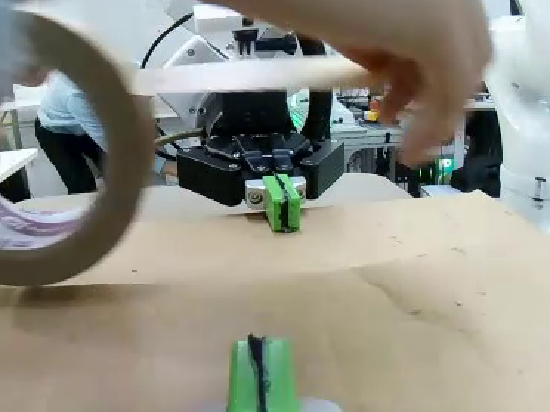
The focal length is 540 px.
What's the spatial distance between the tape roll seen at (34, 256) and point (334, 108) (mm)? 2367 millimetres
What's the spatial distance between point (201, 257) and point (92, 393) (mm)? 135 millimetres
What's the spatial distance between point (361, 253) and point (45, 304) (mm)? 162 millimetres
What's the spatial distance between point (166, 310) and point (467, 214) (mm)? 209 millimetres
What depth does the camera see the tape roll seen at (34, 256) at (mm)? 210 millimetres
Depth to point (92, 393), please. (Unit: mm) 153 millimetres
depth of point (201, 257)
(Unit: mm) 284 millimetres
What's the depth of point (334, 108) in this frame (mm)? 2495 millimetres
